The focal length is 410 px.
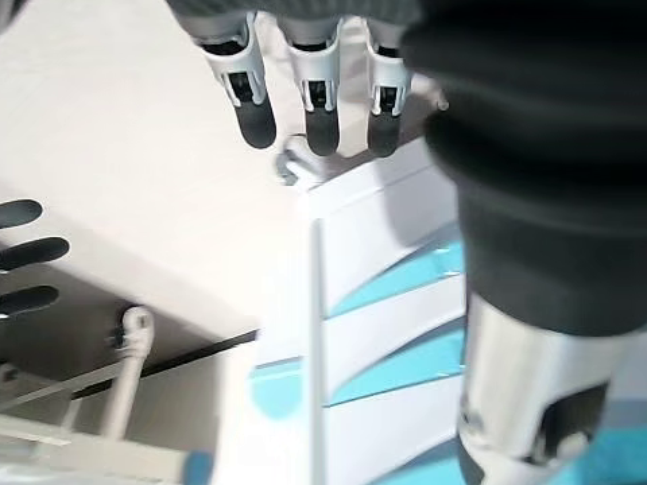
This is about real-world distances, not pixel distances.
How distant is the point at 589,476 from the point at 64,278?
1288 mm

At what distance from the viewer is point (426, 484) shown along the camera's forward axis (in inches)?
14.14

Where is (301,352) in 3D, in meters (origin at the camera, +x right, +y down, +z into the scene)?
(-0.035, 0.169, 0.631)

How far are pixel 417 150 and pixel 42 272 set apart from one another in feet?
3.523

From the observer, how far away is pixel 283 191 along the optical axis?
0.977 m

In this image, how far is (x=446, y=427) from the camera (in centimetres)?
37.5

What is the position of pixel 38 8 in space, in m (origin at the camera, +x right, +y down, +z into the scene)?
(-0.439, -0.360, 0.687)

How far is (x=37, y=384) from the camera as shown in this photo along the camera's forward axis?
1.636 metres

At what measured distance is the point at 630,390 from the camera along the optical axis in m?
0.309

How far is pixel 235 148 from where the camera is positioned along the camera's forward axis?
0.886 metres

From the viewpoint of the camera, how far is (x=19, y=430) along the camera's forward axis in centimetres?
97.7

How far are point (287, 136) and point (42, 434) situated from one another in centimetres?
91.3

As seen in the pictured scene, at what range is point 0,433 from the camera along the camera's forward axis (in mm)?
943

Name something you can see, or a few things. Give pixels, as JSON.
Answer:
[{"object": "drawers", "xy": [391, 364]}]
